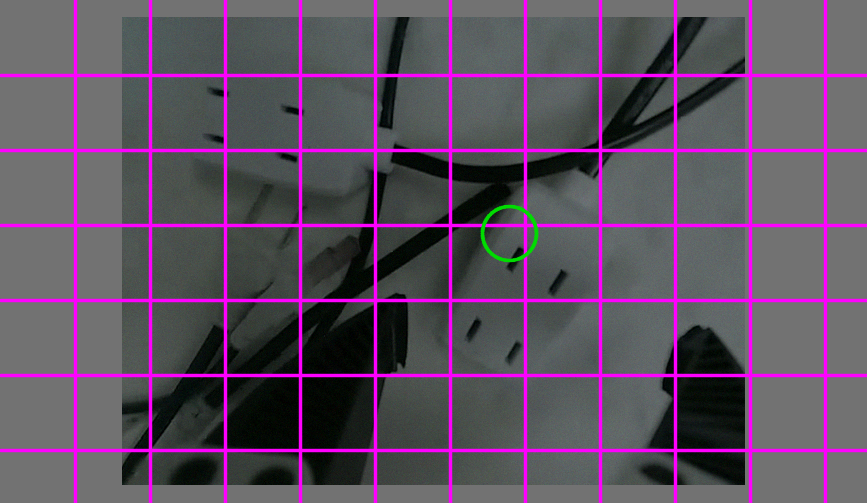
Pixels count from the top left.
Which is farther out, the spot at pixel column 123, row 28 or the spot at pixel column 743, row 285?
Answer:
The spot at pixel column 123, row 28
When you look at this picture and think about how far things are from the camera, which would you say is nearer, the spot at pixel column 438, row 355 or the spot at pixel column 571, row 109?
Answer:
The spot at pixel column 571, row 109
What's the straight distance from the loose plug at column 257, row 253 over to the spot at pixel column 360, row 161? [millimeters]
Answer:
Approximately 47mm
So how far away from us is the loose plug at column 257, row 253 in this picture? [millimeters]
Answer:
Approximately 159mm
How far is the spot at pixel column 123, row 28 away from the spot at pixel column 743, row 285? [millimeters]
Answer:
Approximately 216mm
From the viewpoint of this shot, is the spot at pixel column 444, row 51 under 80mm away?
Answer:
No
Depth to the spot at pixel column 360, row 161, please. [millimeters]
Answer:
Approximately 147mm
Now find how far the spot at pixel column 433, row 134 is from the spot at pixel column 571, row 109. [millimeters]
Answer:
Approximately 41mm
